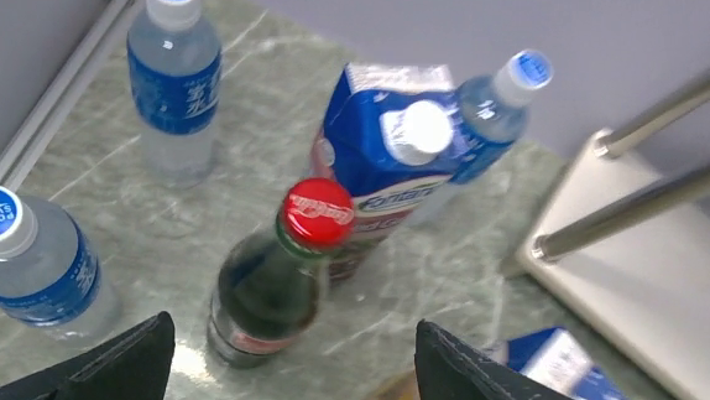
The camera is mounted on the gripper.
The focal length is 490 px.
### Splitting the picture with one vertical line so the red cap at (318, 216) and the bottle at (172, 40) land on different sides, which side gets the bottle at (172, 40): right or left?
Left.

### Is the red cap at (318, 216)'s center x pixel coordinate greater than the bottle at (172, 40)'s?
Yes.

